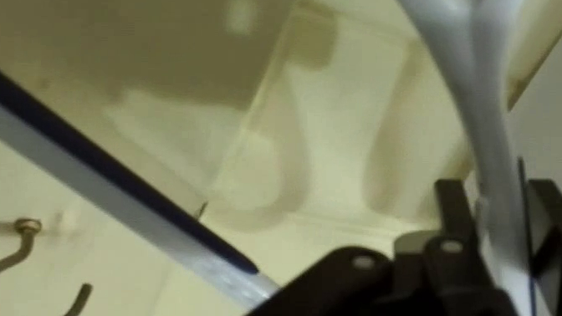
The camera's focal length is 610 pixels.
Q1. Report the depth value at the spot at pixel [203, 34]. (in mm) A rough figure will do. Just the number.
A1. 169

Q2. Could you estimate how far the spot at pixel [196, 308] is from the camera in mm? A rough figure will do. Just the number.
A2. 262

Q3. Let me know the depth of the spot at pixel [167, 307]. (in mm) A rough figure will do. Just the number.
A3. 259

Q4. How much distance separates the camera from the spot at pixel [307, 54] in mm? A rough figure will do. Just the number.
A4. 200

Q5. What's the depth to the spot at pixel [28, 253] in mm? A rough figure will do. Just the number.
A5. 185

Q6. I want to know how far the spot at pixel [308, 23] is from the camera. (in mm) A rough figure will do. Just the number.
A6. 193

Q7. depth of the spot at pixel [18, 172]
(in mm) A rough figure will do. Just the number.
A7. 181

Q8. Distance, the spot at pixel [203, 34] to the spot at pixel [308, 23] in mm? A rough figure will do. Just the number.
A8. 39

